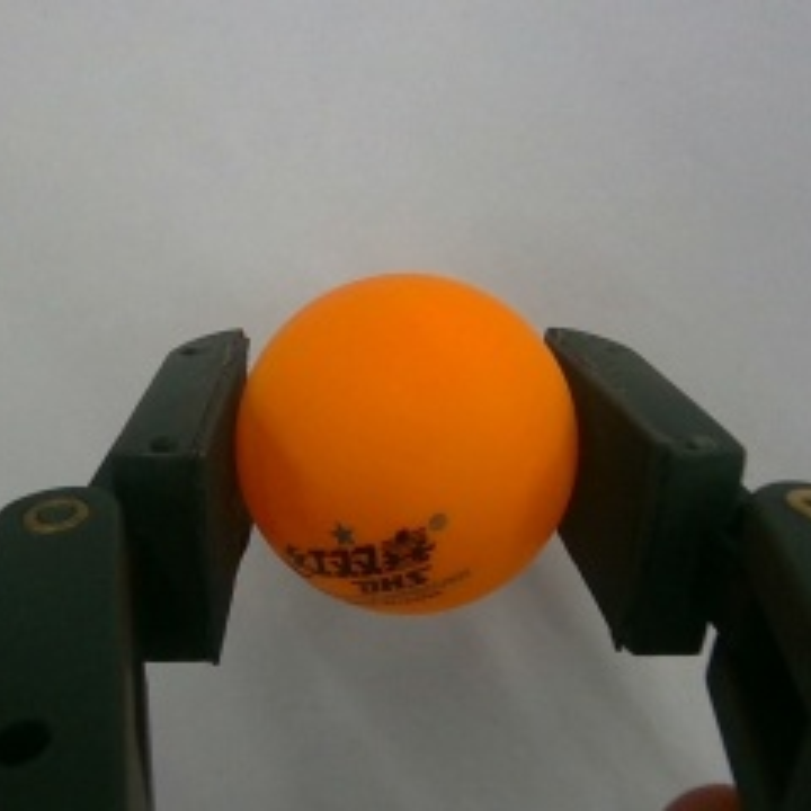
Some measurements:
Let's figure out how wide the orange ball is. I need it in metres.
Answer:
0.04 metres
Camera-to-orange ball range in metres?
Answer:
0.08 metres
